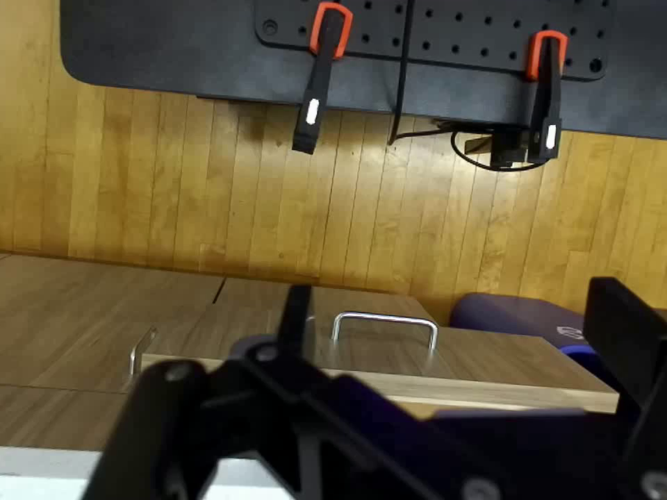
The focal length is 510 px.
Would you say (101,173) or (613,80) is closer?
(613,80)

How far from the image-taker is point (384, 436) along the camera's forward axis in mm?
84

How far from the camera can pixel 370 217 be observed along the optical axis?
1.193 meters

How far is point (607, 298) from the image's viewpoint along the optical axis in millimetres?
145

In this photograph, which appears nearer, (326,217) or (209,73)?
(209,73)

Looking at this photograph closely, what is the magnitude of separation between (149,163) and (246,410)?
109.7 cm

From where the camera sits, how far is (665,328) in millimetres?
125

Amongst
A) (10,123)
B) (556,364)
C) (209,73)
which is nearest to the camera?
(209,73)

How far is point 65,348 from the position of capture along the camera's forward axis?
68.5cm

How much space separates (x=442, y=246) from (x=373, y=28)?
840 mm

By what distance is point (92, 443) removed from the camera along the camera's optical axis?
1.606 feet

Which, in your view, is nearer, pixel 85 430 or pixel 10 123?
pixel 85 430

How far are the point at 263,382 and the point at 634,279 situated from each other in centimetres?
142.6

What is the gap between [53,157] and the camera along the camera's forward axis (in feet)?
3.612

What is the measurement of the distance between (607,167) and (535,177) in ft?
0.616

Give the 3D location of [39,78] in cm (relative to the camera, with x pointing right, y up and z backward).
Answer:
(-60.1, 35.2, -107.1)

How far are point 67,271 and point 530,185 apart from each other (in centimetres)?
103.8

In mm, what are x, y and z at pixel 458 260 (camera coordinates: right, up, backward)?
(305, -26, -1234)

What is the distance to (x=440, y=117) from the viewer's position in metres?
0.455

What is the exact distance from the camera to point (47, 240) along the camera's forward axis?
1.142 meters

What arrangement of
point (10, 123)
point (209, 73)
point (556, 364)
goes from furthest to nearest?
point (10, 123)
point (556, 364)
point (209, 73)

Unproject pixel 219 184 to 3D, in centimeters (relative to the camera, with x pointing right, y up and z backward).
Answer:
(-25.2, 14.6, -114.4)

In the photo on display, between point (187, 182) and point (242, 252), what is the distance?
0.639ft
